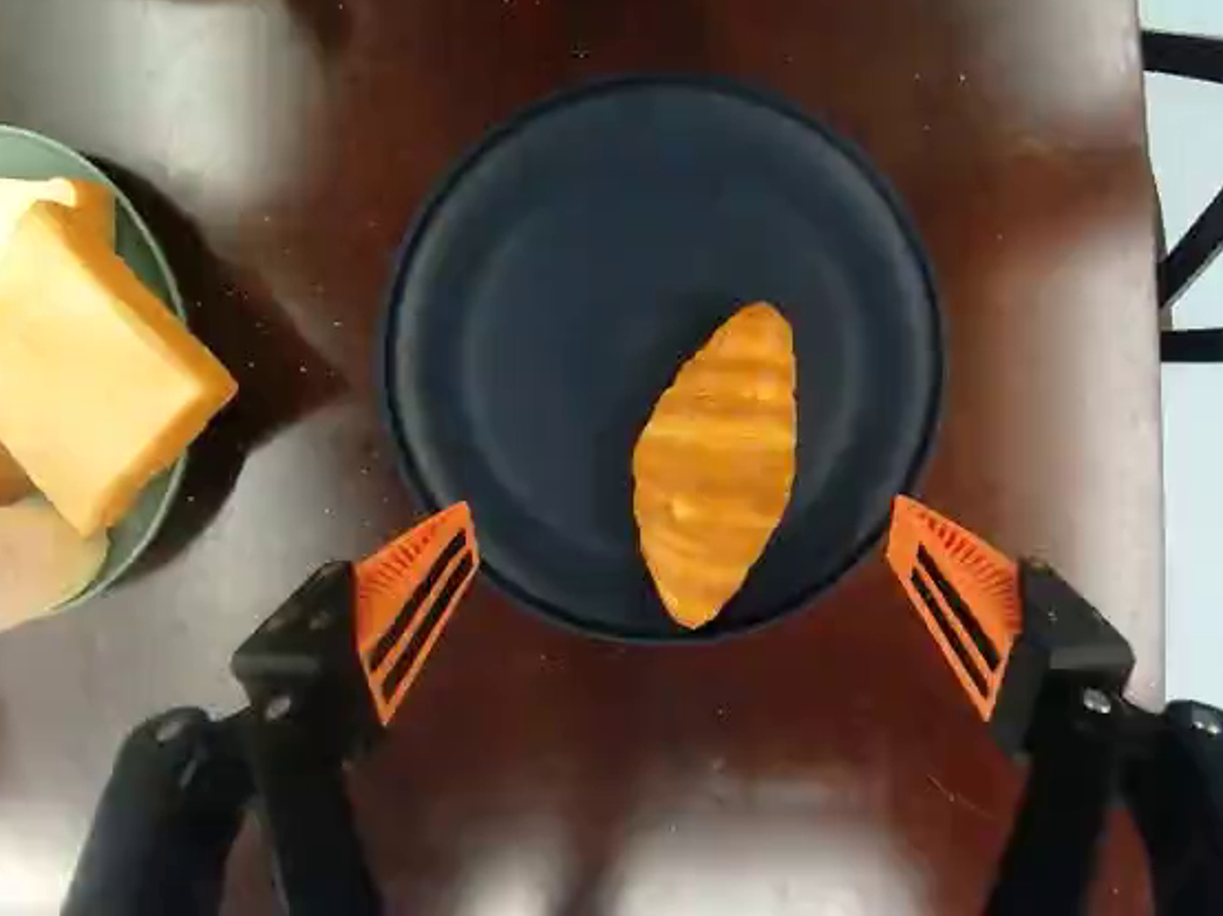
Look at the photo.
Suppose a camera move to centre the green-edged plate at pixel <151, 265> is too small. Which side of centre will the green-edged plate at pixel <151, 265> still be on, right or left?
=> left
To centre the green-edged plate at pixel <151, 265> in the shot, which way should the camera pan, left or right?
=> left
